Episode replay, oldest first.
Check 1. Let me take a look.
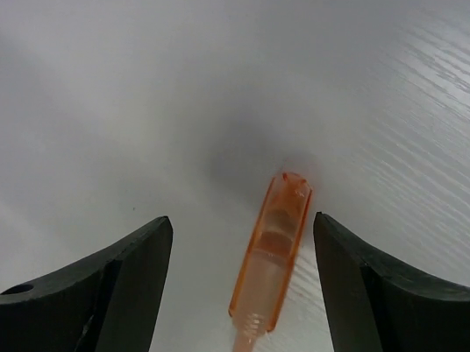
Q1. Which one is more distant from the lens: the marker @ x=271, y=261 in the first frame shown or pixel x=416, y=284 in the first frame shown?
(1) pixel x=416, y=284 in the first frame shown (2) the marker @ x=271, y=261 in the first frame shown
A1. 2

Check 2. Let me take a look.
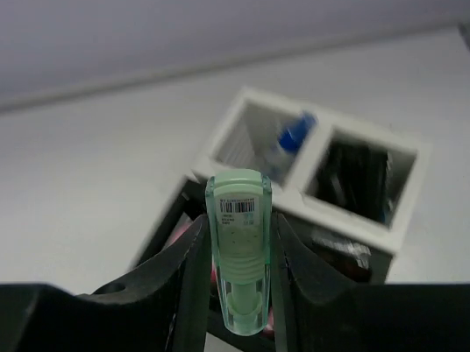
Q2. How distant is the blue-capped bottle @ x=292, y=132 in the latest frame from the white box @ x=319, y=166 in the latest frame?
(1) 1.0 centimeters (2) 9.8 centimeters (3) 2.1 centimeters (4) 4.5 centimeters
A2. 4

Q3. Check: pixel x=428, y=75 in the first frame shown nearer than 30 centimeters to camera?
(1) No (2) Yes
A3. 2

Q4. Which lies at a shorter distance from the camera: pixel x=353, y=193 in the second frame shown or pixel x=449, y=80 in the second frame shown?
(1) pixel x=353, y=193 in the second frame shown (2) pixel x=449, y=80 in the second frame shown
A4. 1

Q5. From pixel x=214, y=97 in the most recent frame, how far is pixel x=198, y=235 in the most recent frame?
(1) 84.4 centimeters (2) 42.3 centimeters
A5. 2

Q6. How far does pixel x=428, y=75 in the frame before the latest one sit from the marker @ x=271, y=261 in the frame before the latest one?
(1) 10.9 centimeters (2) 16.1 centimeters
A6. 1

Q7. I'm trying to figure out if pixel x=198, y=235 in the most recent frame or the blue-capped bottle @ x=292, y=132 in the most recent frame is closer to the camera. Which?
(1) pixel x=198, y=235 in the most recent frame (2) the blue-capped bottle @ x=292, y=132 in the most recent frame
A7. 1

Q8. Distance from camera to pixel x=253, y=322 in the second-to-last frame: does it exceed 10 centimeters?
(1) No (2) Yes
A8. 2

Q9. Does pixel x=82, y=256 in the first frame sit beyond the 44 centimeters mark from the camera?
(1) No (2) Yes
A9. 1

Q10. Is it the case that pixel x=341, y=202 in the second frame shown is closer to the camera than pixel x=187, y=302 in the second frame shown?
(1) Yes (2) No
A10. 2

